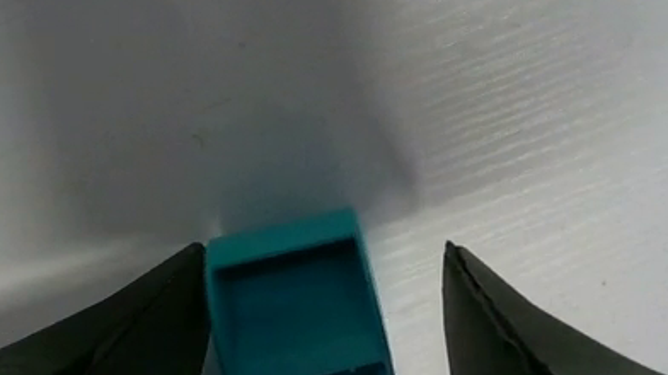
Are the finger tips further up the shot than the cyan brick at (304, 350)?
yes
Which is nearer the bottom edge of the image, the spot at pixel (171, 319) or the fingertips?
the spot at pixel (171, 319)
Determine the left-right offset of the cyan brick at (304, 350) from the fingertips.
0.3 cm left
